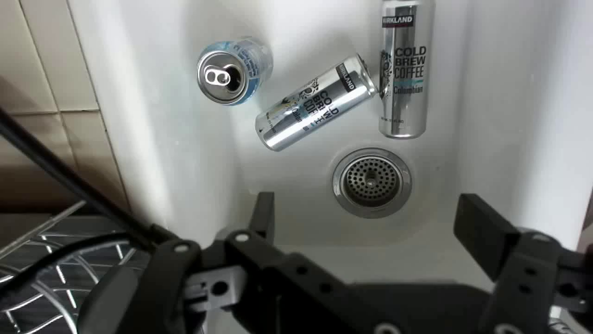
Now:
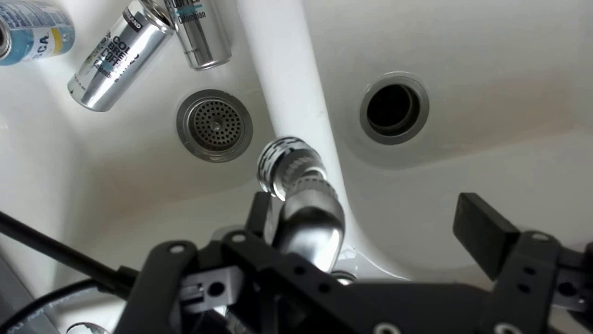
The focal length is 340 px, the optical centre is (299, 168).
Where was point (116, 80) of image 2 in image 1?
[304, 127]
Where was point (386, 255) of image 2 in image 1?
out of view
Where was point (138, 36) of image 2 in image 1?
[345, 94]
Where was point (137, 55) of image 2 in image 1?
[334, 109]
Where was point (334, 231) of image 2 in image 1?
out of view
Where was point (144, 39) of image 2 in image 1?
[349, 96]
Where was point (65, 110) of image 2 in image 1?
[237, 137]
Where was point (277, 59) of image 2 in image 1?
[553, 193]
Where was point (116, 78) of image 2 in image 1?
[305, 125]
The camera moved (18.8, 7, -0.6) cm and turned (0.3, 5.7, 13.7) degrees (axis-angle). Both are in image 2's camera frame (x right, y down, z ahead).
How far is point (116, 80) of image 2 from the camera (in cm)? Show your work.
In image 1: (304, 127)
Lens distortion: small
Without the rotation = (304, 127) rotated by (-0.3, -5.7, -13.7) degrees = (261, 133)
Parallax in x = 261 − 116 = 145 px
Pixels from centre = 261 − 299 = -38 px
Depth = (focal length × move right − pixels from centre × move ahead) / parallax = (340 × 18.8 − (-38) × (-0.6)) / 145 = (6392 − 22.8) / 145 = 6369.2 / 145 = 43.9 cm
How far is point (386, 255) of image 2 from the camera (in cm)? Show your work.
In image 1: out of view, so can't triangulate
Depth ≈ 37.1 cm
